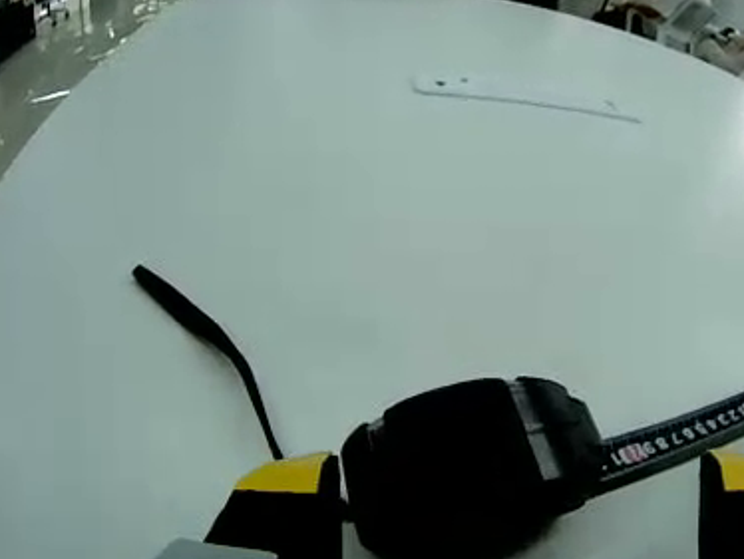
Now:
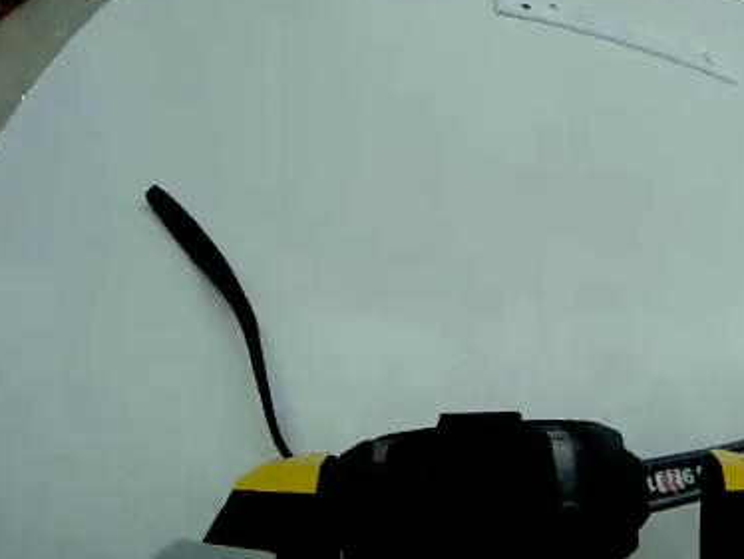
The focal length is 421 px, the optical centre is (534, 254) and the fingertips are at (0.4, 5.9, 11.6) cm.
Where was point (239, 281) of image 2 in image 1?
[228, 338]
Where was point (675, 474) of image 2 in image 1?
[636, 448]
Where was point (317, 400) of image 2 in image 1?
[311, 426]
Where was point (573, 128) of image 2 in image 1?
[500, 185]
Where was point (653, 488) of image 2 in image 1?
[618, 462]
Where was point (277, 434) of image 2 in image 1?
[278, 454]
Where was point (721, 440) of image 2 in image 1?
[675, 414]
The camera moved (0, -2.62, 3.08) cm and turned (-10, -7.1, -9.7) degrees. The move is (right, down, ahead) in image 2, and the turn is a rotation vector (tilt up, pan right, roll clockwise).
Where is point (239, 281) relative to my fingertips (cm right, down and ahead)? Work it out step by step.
Same point in image 1: (228, 338)
Lens distortion: noticeable, but triangulation still works here
Corrected for the turn = (228, 338) rotated by (10, 7.1, 9.7) degrees = (301, 216)
Disparity in y = 216 − 281 = -65 px
Pixels from centre = 216 − 254 = -38 px
Depth = (focal length × move down − pixels from centre × move ahead) / disparity = (421 × (-2.62) − (-38) × 3.08) / (-65) = (-1103.02 − (-117.04)) / (-65) = -985.98 / (-65) = 15.2 cm
Right of the camera ≈ -12.9 cm
Down from the camera ≈ 1.2 cm
Offset = (right, down, depth) − fingertips = (-12.9, 1.2, 15.2) − (0.4, 5.9, 11.6) = (-13.3, -4.7, 3.6) cm
If I closed now, would that point be between the fingertips? no
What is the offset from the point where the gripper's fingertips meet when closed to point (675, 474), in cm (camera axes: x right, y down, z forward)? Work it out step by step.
Same point in image 1: (636, 448)
Lens distortion: too large to triangulate
Estimated depth ≈ 17.1 cm
Right of the camera ≈ 6.7 cm
Down from the camera ≈ 10.3 cm
Offset = (right, down, depth) − fingertips = (6.7, 10.3, 17.1) − (0.4, 5.9, 11.6) = (6.3, 4.4, 5.5) cm
If I closed now, would that point be between the fingertips? no
